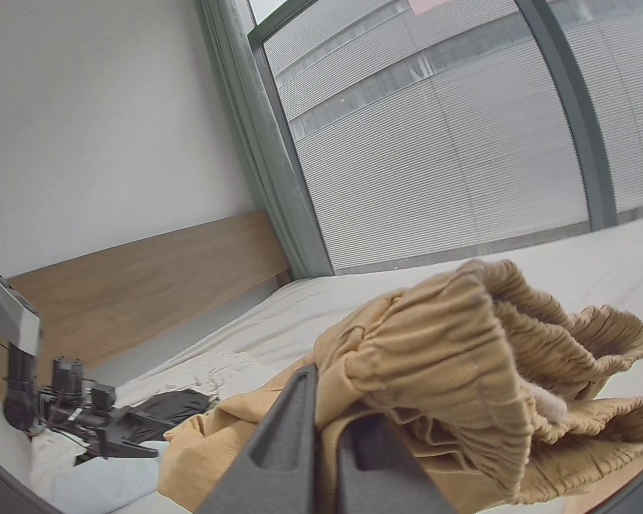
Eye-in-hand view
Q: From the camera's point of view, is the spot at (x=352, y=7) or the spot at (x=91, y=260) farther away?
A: spot at (x=352, y=7)
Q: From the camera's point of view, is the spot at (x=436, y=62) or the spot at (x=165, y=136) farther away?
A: spot at (x=165, y=136)
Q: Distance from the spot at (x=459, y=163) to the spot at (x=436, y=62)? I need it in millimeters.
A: 480
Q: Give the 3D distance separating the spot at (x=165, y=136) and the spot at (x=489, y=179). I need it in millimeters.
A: 1580
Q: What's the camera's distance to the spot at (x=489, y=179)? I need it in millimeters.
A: 984
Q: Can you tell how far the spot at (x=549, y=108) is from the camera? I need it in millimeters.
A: 754
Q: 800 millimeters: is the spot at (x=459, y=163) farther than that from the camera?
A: Yep
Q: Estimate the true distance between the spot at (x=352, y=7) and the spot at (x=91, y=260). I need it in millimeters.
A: 1704
